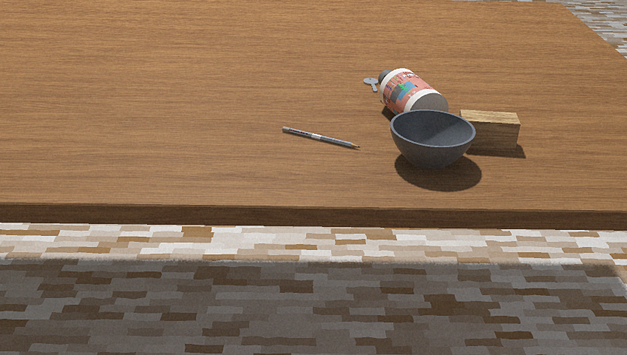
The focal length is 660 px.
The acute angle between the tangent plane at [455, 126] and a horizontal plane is 69 deg.
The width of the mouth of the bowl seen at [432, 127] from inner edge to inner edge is 4 in.
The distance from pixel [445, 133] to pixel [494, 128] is 3 in.
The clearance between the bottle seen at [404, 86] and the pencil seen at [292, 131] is 3 in.
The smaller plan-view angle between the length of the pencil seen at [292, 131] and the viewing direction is 66 deg.
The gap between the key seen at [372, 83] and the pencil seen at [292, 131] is 8 in.
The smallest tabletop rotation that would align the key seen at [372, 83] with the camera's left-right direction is 75 deg.
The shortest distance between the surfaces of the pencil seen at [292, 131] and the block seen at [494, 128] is 6 in.
